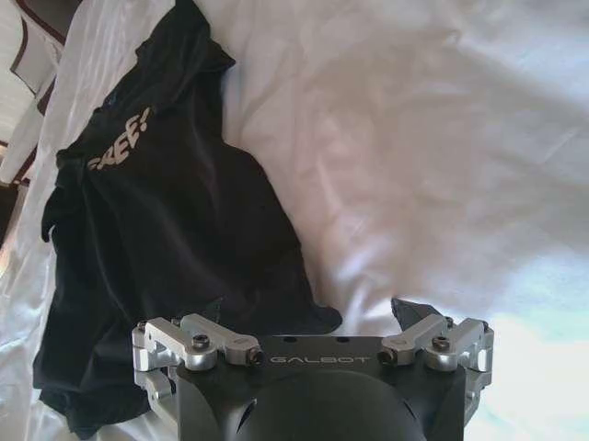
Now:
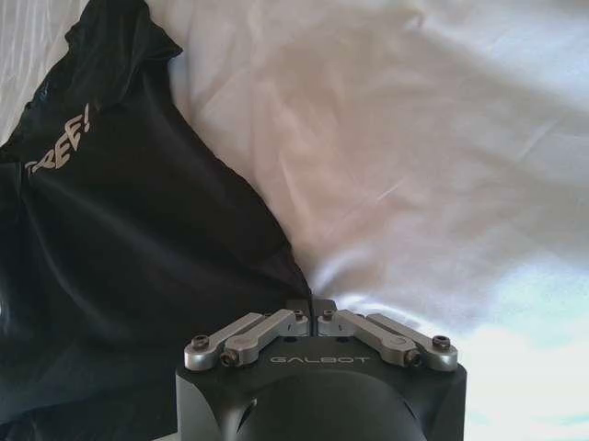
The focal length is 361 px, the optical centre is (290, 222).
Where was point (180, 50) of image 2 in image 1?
[233, 62]
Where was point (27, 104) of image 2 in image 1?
[96, 109]
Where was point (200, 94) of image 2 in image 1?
[251, 102]
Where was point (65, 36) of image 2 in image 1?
[136, 50]
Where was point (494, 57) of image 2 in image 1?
[524, 70]
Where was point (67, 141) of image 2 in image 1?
[125, 138]
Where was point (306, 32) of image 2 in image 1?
[352, 48]
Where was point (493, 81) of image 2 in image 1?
[522, 91]
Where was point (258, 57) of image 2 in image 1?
[306, 69]
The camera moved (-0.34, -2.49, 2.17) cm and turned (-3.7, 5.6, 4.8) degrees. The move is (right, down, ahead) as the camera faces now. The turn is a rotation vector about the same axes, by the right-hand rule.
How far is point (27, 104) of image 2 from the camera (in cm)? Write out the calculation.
Match in image 1: (96, 109)
Lens distortion: small
Corrected for the turn = (96, 109) rotated by (3.7, -5.6, -4.8) degrees = (32, 95)
Parallax in y = 95 - 104 = -9 px, too small to triangulate
Estimated depth ≈ 67.0 cm
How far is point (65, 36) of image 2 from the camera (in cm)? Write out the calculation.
Match in image 1: (136, 50)
Lens distortion: small
Corrected for the turn = (136, 50) rotated by (3.7, -5.6, -4.8) degrees = (70, 27)
Parallax in y = 27 - 36 = -9 px, too small to triangulate
Estimated depth ≈ 59.8 cm
